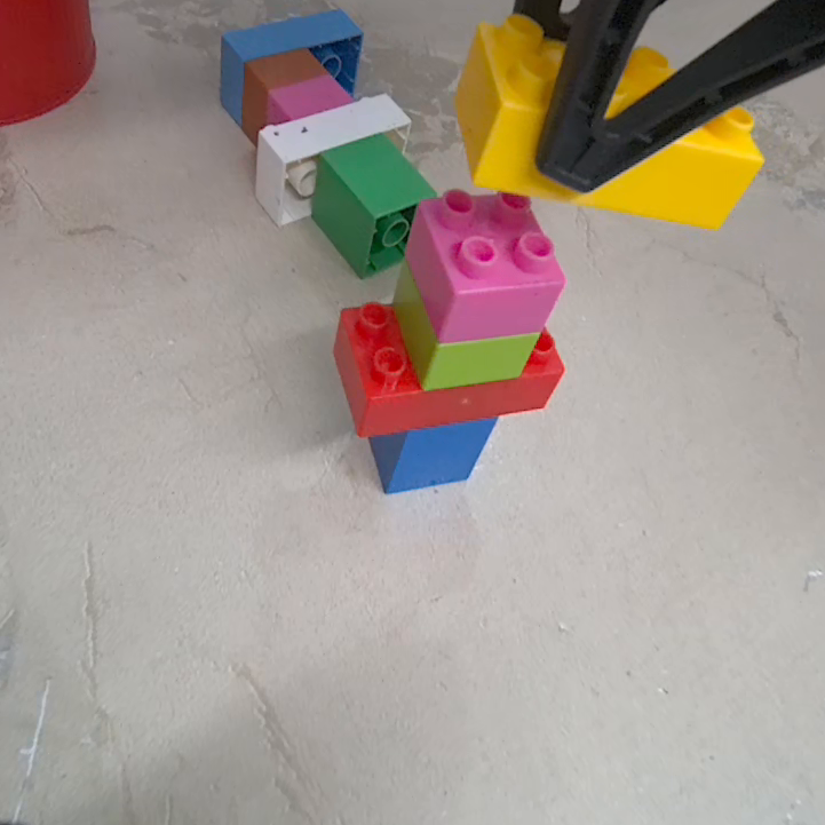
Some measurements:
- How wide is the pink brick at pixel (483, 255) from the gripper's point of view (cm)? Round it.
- It's about 3cm across.
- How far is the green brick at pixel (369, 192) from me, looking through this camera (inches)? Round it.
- Close to 11in.
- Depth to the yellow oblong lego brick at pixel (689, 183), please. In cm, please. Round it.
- Somewhere near 17cm.
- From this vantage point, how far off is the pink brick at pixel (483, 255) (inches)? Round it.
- About 7in.
